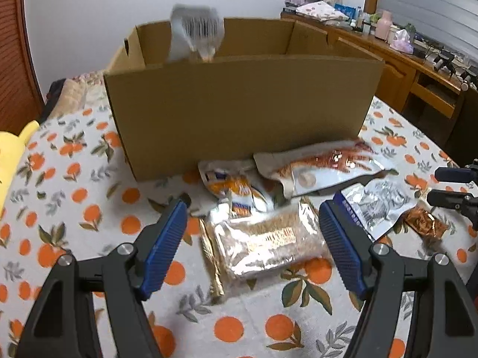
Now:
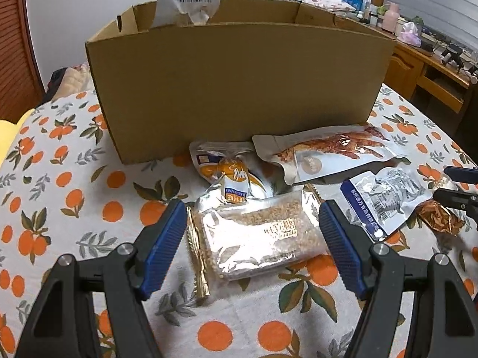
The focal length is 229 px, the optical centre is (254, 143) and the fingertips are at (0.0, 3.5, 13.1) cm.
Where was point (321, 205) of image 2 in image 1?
[317, 213]
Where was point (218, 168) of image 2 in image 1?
[225, 185]
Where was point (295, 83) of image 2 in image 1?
[291, 107]
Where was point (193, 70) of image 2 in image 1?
[202, 100]
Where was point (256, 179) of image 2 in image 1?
[258, 193]
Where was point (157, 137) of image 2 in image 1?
[168, 157]
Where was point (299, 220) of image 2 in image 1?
[297, 228]
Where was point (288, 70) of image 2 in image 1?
[285, 96]
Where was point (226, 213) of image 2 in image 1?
[234, 224]
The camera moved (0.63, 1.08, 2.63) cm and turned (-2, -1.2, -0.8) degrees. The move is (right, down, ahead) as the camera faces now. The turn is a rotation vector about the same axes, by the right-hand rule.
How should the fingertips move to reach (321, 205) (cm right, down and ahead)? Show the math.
Match in image 1: (317, 213)
Lens distortion: small
Without the rotation = (317, 213) rotated by (2, 1.2, 0.8) degrees = (321, 206)
Shift in y = 206 - 205 = 1 px, too small to triangulate
Depth ~ 10.8 cm
Right of the camera ~ 3.3 cm
Down from the camera ~ 3.1 cm
Offset = (right, down, depth) - fingertips = (3.3, 3.1, 10.8) - (0.0, 3.5, 13.1) = (3.3, -0.4, -2.3) cm
Would closing now pinch that exact spot? maybe
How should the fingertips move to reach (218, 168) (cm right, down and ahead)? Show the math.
Match in image 1: (225, 185)
Lens distortion: small
Without the rotation = (225, 185) rotated by (2, 1.2, 0.8) degrees = (229, 176)
Shift in x = 229 - 218 = 11 px
Pixels from centre = 229 - 254 = -25 px
Depth = (focal length * move right - pixels from centre * move ahead) / shift = (229 * 0.63 - (-25) * 2.63) / 11 = (144.27 - (-65.75)) / 11 = 210.02 / 11 = 19.1 cm
Right of the camera = (x - centre x) * depth / focal length = (218 - 254) * 19.1 / 229 = -3.0 cm
Down from the camera = (y - centre y) * depth / focal length = (168 - 143) * 19.1 / 229 = 2.1 cm
Offset = (right, down, depth) - fingertips = (-3.0, 2.1, 19.1) - (0.0, 3.5, 13.1) = (-3.0, -1.4, 6.0) cm
Would closing now pinch that exact spot? no
